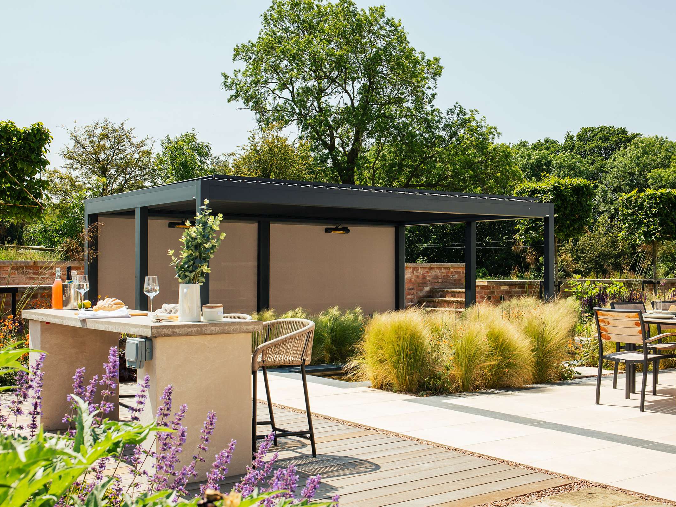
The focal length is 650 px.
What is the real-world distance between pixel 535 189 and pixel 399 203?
6.60 metres

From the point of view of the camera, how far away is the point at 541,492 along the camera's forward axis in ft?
11.2

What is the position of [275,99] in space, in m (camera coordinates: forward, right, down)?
(24.48, -2.33, -5.79)

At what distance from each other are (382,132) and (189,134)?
25.3ft

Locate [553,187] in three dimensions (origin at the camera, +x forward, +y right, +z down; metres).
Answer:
(14.38, 4.81, -1.47)

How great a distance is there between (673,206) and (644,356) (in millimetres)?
11277

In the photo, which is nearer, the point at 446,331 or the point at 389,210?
the point at 446,331

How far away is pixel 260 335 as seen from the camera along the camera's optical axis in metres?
7.85

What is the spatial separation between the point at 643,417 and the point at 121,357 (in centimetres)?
512

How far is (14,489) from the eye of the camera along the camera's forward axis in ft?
3.30

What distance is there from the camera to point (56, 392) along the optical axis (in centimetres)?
475

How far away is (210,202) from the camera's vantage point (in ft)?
28.3

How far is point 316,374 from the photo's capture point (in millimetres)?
8251

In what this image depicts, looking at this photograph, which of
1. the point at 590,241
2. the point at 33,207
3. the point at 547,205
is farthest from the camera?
the point at 590,241

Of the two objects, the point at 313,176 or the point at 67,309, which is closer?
the point at 67,309

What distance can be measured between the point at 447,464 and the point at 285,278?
341 inches

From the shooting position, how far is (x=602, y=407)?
579 cm

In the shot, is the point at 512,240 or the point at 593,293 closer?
the point at 593,293

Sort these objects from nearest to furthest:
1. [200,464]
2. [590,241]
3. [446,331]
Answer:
[200,464] < [446,331] < [590,241]

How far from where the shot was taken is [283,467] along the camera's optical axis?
385cm

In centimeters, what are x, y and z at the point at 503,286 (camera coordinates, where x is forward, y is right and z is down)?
(1414, 361, 72)

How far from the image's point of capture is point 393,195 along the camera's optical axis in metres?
9.60

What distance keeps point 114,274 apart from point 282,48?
15401 millimetres
